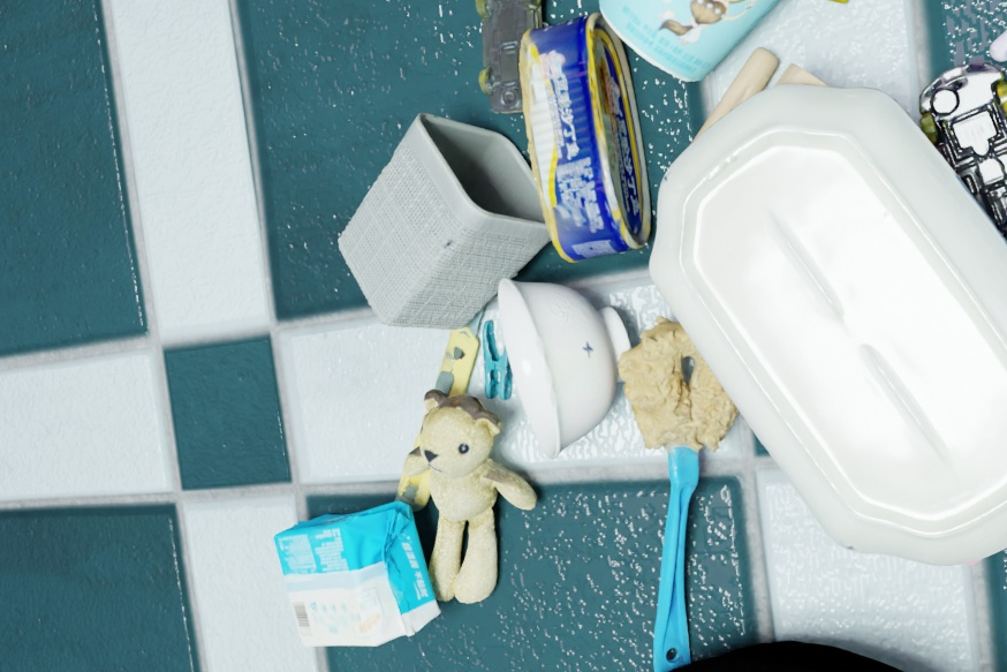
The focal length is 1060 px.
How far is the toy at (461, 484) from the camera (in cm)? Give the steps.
Endpoints: (427, 392), (488, 597)
Real size ~ 14.7 cm
Size in pixels = sqrt((488 - 427)**2 + (597 - 392)**2) = 214 px
Depth = focal length * real size / size in pixels = 1060 * 14.7 / 214 = 72.8 cm
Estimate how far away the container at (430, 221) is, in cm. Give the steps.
Endpoints: (519, 149), (367, 303)
Real size ~ 14.1 cm
Size in pixels = sqrt((519 - 367)**2 + (303 - 149)**2) = 216 px
Depth = focal length * real size / size in pixels = 1060 * 14.1 / 216 = 69.2 cm
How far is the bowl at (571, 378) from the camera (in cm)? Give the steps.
Endpoints: (551, 283), (551, 457)
Real size ~ 11.1 cm
Size in pixels = 457 - 283 = 174 px
Depth = focal length * real size / size in pixels = 1060 * 11.1 / 174 = 67.6 cm
